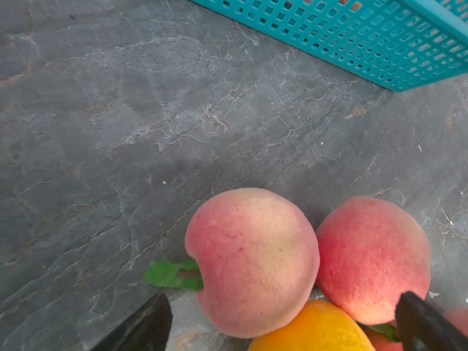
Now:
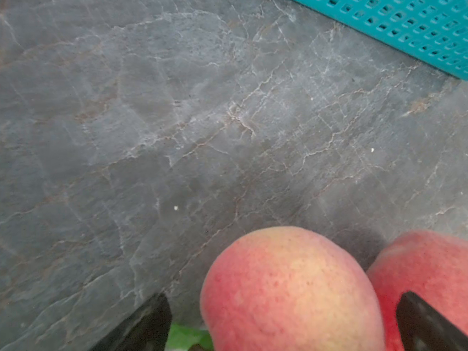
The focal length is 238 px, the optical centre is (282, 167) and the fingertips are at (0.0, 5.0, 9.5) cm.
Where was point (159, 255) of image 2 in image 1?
[151, 218]
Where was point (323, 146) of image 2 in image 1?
[282, 139]
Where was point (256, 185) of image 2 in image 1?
[228, 167]
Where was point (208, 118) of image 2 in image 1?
[190, 115]
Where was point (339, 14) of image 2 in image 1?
[291, 40]
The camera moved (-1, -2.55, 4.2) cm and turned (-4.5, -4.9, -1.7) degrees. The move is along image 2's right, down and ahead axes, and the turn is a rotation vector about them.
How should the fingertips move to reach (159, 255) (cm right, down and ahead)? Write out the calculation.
Match in image 1: (151, 218)
Lens distortion: small
Corrected for the turn = (151, 218) rotated by (4.5, 4.9, 1.7) degrees = (177, 194)
Disparity in y = 194 - 255 = -61 px
Pixels from centre = 194 - 167 = 27 px
Depth = (focal length · move down - pixels from centre · move ahead) / disparity = (238 · (-2.55) - 27 · 4.2) / (-61) = (-606.9 - 113.4) / (-61) = -720.3 / (-61) = 11.8 cm
Right of the camera ≈ -6.1 cm
Down from the camera ≈ 4.1 cm
Offset = (right, down, depth) - fingertips = (-6.1, 4.1, 11.8) - (0.0, 5.0, 9.5) = (-6.1, -0.9, 2.3) cm
Between the fingers? no
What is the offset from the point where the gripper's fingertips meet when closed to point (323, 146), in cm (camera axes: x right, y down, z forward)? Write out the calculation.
Match in image 1: (282, 139)
Lens distortion: small
Corrected for the turn = (282, 139) rotated by (4.5, 4.9, 1.7) degrees = (304, 120)
Disparity in y = 120 - 146 = -26 px
Pixels from centre = 120 - 167 = -47 px
Depth = (focal length · move down - pixels from centre · move ahead) / disparity = (238 · (-2.55) - (-47) · 4.2) / (-26) = (-606.9 - (-197.4)) / (-26) = -409.5 / (-26) = 15.8 cm
Right of the camera = (x - centre x) · depth / focal length = (323 - 282) · 15.8 / 238 = 2.7 cm
Down from the camera = (y - centre y) · depth / focal length = (146 - 167) · 15.8 / 238 = -1.4 cm
Offset = (right, down, depth) - fingertips = (2.7, -1.4, 15.8) - (0.0, 5.0, 9.5) = (2.7, -6.4, 6.3) cm
Between the fingers? no
